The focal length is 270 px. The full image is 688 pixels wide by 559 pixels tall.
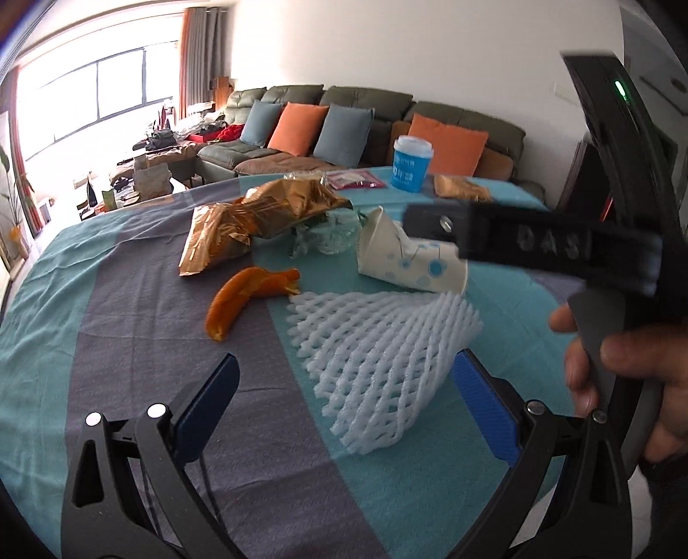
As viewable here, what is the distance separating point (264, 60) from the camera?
203.6cm

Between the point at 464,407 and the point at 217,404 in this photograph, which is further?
the point at 464,407

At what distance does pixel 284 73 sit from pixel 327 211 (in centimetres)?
268.9

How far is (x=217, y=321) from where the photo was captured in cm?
14.3

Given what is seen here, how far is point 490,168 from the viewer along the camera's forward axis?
1062 mm

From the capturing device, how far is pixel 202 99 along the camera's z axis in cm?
253.0

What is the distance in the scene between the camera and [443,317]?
14.3cm

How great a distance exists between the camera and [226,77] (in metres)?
2.440

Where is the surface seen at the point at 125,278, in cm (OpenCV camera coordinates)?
(-19.1, 0.0, 16.8)

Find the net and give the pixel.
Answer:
(387, 361)

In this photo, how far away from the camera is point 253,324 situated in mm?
156

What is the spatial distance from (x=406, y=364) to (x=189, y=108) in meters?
3.826

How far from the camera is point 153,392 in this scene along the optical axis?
107 millimetres

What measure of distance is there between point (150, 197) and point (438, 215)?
1.093 m

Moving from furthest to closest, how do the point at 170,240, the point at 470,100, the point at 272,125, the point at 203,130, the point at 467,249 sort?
the point at 203,130
the point at 272,125
the point at 470,100
the point at 170,240
the point at 467,249

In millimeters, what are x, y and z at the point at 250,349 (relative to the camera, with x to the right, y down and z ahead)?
(-56, 41, 141)

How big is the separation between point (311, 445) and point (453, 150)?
1.274m

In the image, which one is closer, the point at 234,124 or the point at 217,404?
the point at 217,404
